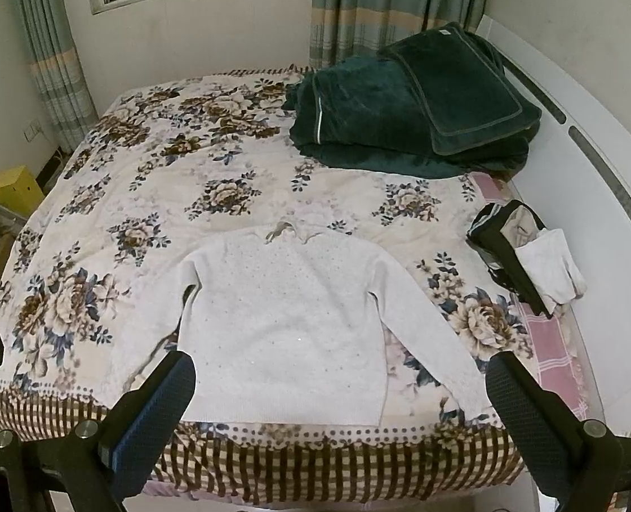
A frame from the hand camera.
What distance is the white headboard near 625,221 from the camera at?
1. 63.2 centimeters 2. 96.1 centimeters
1. 63.2 centimeters
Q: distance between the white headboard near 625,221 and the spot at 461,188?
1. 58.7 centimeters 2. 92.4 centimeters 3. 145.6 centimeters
1. 58.7 centimeters
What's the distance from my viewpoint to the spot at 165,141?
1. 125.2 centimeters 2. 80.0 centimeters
1. 125.2 centimeters
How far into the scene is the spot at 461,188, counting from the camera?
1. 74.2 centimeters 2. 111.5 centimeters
2. 111.5 centimeters
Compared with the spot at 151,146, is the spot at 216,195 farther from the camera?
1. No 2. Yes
1. No
